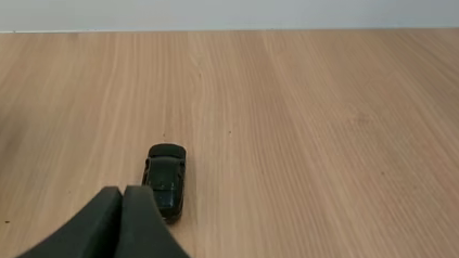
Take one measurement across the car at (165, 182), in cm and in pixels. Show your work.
Actual size ≈ 2.6 cm
Edges: (142, 181), (183, 184)
Size in the image = √((183 − 142)² + (184 − 181)²) = 41 px
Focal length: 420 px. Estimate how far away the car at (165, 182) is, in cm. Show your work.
Distance from the camera = focal length × actual size / size in the image = 420 × 2.6 / 41 = 26.6 cm
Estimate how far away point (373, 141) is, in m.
0.326
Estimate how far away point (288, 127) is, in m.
0.342
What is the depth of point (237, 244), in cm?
25.1
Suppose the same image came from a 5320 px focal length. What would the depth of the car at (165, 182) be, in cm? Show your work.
Distance from the camera = focal length × actual size / size in the image = 5320 × 2.6 / 41 = 337.4 cm
